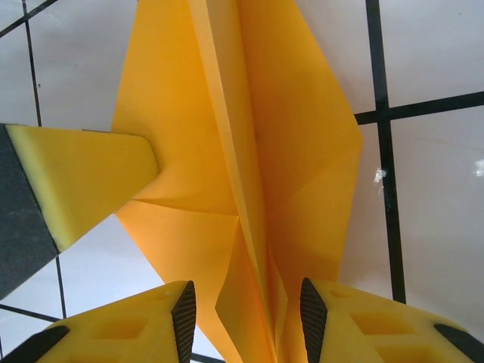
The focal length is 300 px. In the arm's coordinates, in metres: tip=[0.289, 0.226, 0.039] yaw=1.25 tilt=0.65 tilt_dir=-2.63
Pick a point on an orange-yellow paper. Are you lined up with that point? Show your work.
Orange-yellow paper: at (288, 143)
Spot straight below the gripper: (269, 278)
Gap right in the image ~ 0.005 m
Gap up in the image ~ 0.048 m
Image right, in the arm's axes = (cos(yaw), sin(yaw)) = (cos(1.25), sin(1.25)) = (0.315, 0.949)
Image up, in the arm's axes = (-sin(yaw), cos(yaw)) = (-0.949, 0.315)
Move = gap right * image right + gap up * image up = 0.005 * (0.315, 0.949) + 0.048 * (-0.949, 0.315) = (-0.044, 0.020) m
Goal = tip + move = (0.289, 0.226) + (-0.044, 0.020) = (0.245, 0.246) m
Distance to move = sqrt((-0.044)**2 + 0.020**2) = 0.048 m
Lined up (within 0.02 m)? 0.048 >= 0.02, so no
